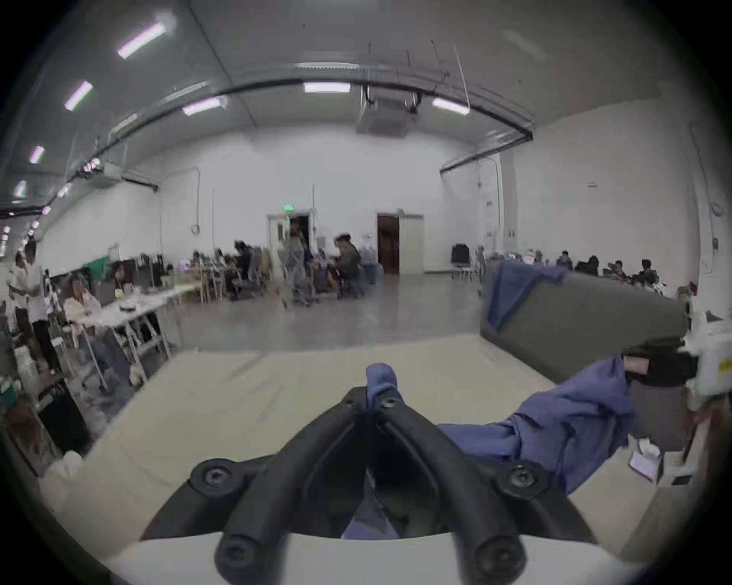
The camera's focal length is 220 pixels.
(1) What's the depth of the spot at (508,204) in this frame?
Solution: That's 6.035 m.
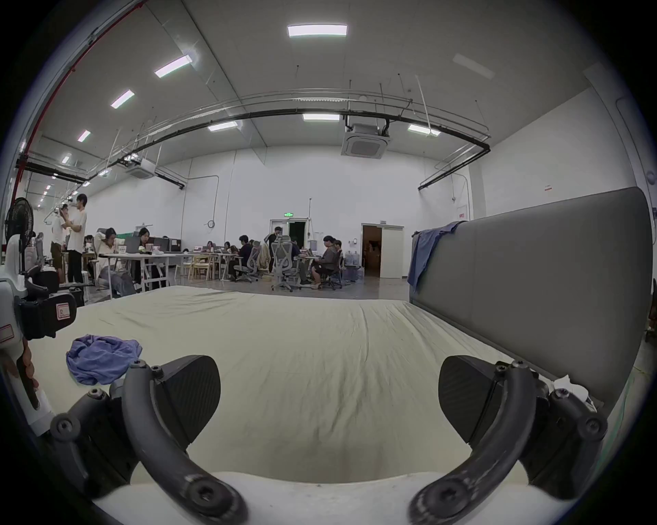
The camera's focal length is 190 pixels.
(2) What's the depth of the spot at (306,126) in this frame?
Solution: That's 5.676 m.
